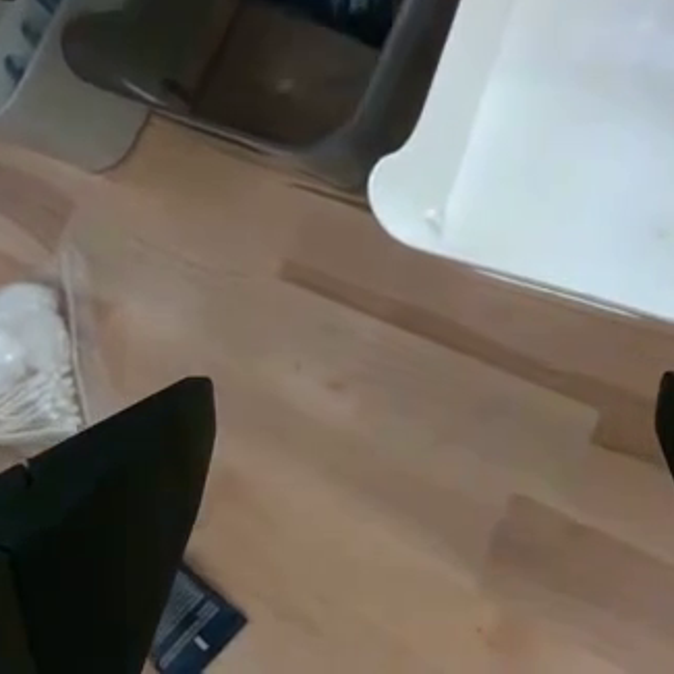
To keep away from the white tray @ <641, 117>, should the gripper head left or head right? Left
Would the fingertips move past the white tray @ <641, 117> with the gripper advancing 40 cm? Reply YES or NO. YES
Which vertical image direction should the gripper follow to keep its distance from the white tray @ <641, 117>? Down
